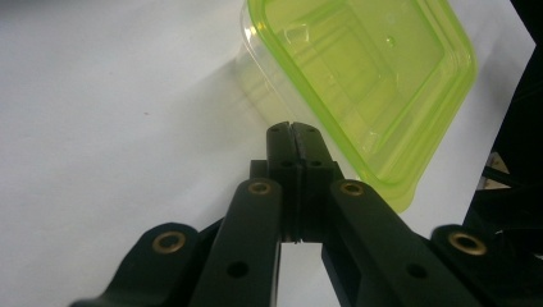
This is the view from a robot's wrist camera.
estimated depth of the surface at (386, 127) - 202 mm
the surface at (496, 70) observed depth - 325 mm
distance from camera to the surface at (156, 102) - 125 mm
distance from camera to the surface at (214, 159) - 133 mm
Euclidean the surface at (131, 165)–the surface at (156, 102) - 30 mm
camera range to the surface at (201, 228) - 124 mm
